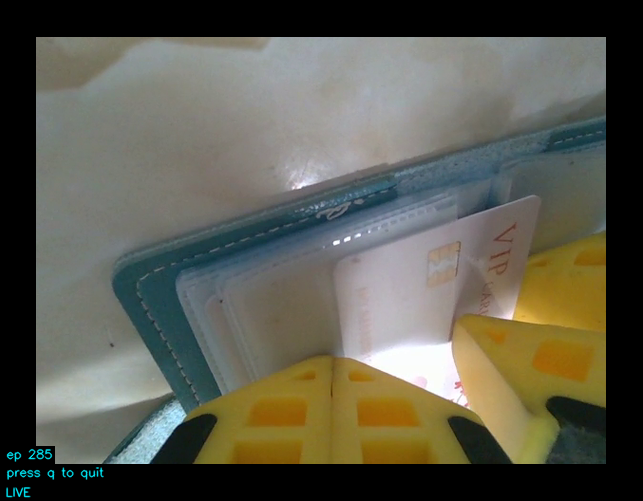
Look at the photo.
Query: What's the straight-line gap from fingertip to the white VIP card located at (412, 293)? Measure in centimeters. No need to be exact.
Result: 3 cm
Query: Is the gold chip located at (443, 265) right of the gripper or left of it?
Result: right
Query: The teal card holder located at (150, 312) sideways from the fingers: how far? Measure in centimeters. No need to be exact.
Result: 3 cm to the left
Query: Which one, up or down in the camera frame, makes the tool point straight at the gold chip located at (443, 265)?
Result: up
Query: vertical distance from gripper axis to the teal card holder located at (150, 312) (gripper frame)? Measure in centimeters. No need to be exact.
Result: 3 cm up
